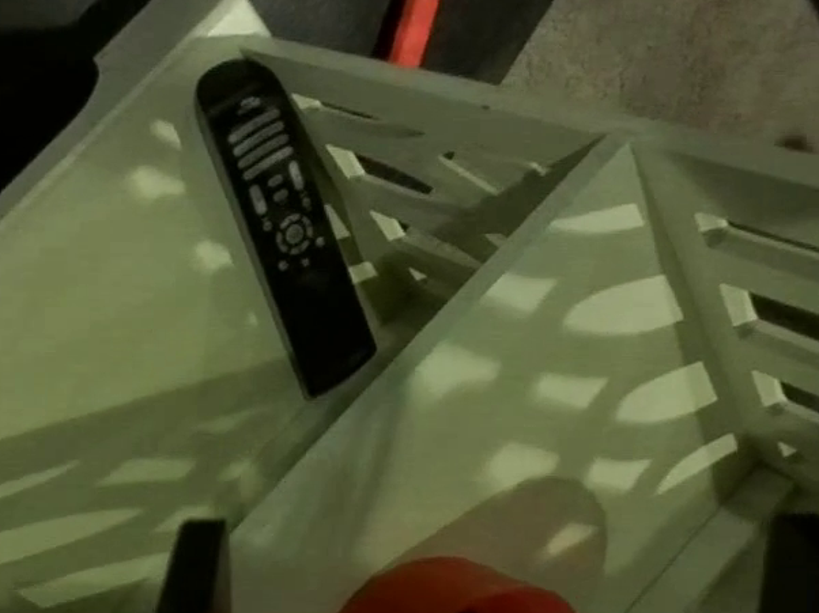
Question: Determine whether the remote is narrower than 100 mm.
Answer: yes

Question: Tell me the distance from the viewpoint to the remote. No need to be exact.
Answer: approx. 640 mm

Question: In the real world, how long is the remote? No need to be exact.
Answer: approx. 228 mm

